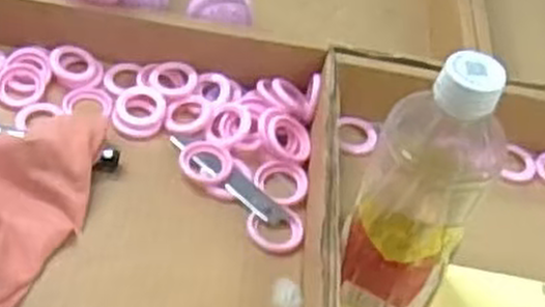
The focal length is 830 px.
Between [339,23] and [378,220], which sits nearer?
[378,220]

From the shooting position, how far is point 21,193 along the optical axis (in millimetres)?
526

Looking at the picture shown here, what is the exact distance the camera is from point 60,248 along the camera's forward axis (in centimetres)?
52.3

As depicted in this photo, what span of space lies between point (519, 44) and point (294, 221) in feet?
1.003

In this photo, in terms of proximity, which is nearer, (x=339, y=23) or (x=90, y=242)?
(x=90, y=242)

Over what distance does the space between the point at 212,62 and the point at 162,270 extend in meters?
0.181

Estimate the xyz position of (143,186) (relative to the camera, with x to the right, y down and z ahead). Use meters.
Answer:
(-0.089, 0.023, 0.570)

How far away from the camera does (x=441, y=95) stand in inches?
16.99

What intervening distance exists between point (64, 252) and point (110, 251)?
29 mm

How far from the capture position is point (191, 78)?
635 mm

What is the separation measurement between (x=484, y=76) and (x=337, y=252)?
139 mm

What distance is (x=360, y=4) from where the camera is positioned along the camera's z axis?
761 mm

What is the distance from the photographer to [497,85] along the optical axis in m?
0.428

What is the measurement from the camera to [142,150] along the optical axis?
0.589 meters

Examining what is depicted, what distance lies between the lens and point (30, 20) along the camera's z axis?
2.014 ft

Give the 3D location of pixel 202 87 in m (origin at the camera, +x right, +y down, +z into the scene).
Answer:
(-0.053, -0.050, 0.631)

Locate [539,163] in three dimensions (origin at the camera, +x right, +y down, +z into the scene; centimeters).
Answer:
(19.9, 0.6, 66.3)

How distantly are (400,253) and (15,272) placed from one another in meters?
0.229

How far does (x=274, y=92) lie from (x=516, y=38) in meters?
0.256

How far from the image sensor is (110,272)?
1.716ft
